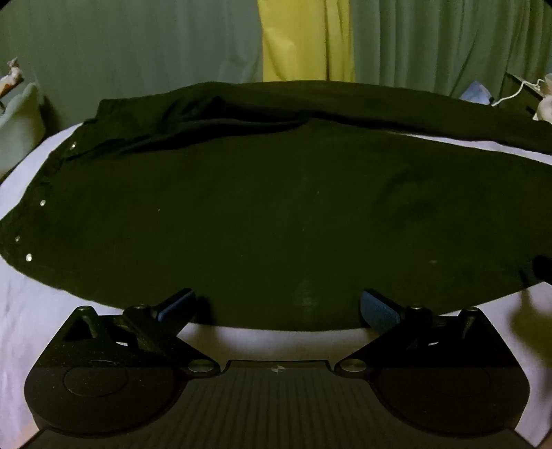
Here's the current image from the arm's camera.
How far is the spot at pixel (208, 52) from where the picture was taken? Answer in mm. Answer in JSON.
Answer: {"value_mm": 805}
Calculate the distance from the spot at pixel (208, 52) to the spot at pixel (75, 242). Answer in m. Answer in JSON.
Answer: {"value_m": 0.923}
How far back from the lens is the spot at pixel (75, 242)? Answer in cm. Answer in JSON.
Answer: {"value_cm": 20.7}
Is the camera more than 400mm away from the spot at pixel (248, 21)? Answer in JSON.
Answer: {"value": true}
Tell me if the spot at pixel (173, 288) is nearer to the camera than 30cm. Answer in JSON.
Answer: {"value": true}
